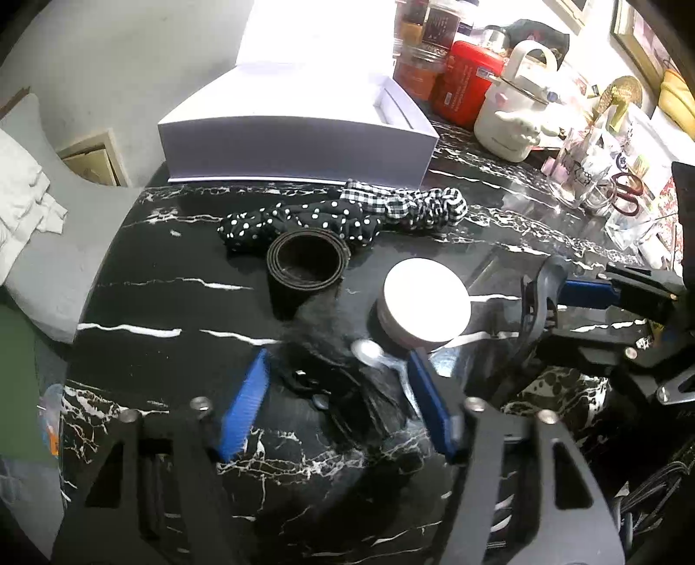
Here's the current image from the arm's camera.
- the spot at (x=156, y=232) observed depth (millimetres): 162
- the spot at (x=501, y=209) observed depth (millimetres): 234
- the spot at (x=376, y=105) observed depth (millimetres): 333
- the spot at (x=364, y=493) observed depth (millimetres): 93
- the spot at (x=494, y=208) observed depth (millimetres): 232
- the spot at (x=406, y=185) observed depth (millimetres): 213
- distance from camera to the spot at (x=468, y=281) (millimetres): 172
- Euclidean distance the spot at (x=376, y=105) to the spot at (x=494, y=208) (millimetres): 234
